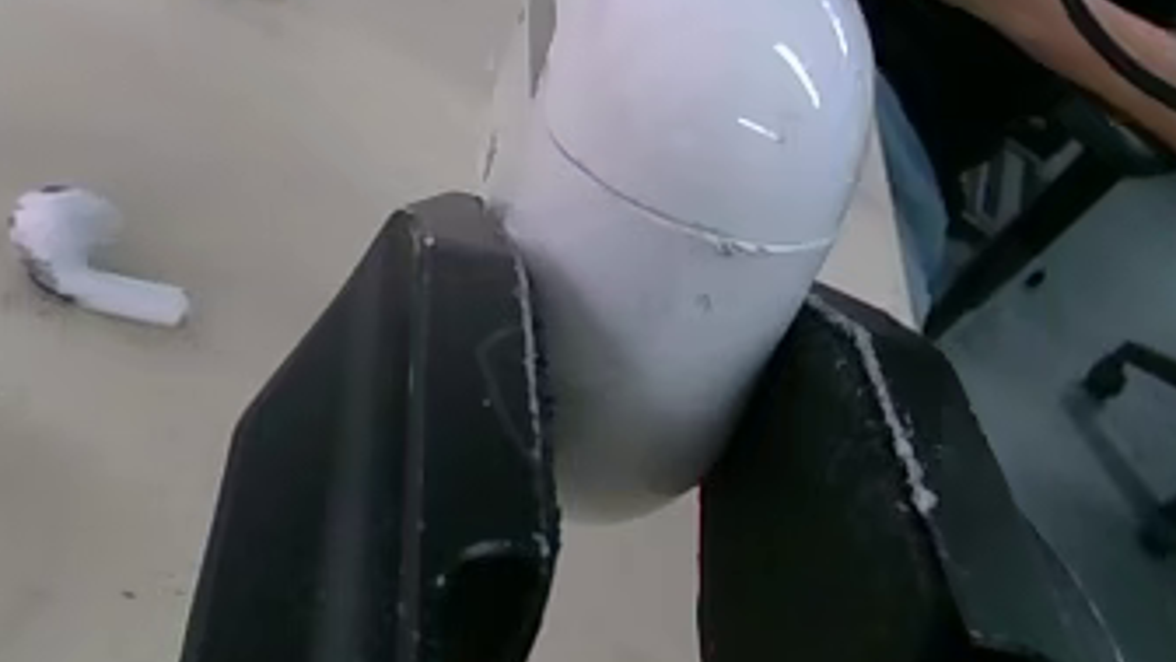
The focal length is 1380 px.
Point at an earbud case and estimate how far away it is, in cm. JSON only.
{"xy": [677, 148], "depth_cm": 7.5}
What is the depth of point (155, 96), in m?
0.275
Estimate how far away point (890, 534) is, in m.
0.065
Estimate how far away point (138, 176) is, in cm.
25.3
